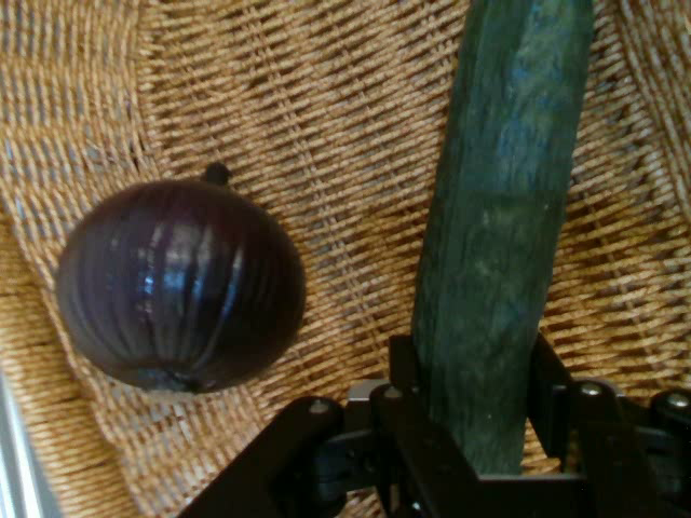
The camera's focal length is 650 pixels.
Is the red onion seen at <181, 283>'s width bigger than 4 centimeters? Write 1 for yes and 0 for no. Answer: 1
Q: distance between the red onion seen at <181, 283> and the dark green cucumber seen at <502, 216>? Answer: Close to 9 centimeters.
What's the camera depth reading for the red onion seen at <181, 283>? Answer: Approximately 19 centimeters.
